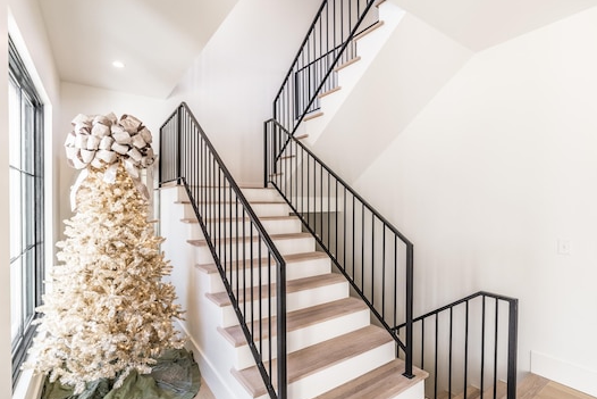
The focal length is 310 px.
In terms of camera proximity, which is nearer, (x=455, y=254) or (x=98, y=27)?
(x=98, y=27)

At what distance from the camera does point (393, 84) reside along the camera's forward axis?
10.0 ft

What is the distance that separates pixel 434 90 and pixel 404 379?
2650mm

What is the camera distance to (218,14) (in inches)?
91.8

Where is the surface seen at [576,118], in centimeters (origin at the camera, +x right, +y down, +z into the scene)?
(208, -60, 237)

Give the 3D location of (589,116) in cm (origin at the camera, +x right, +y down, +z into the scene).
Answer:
(213, -60, 231)

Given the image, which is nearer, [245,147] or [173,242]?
[173,242]

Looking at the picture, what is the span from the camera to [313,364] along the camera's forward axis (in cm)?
203

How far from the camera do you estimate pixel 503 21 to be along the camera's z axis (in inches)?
93.8

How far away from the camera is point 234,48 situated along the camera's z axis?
451cm

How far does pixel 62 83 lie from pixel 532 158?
4730 millimetres

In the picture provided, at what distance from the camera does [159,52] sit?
2.79 metres

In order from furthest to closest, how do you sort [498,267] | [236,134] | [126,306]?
[236,134] > [498,267] > [126,306]

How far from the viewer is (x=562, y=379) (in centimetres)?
242

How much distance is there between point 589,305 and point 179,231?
11.2ft

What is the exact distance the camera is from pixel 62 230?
10.7ft

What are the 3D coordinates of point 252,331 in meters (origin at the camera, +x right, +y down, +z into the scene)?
(-0.30, 0.86, 1.97)

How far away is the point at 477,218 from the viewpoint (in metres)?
2.93

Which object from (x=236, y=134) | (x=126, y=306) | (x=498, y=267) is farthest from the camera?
(x=236, y=134)

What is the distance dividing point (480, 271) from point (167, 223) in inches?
127

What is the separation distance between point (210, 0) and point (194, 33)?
0.42 m

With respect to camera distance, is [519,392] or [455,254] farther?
[455,254]

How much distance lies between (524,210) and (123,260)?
3.24 metres
